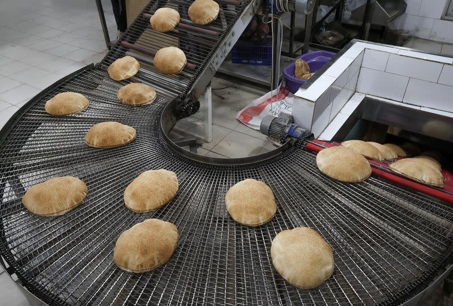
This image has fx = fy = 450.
Which is the closer of the two, the blue plastic crate at <252, 52> or the white tile at <414, 68>?
=> The white tile
Longest visible extent of the round flatbread loaf at <55, 196>?
=> 0.6 ft
Which of the vertical metal post at <276, 52> and the round flatbread loaf at <55, 196> is the camera farther from?
=> The vertical metal post
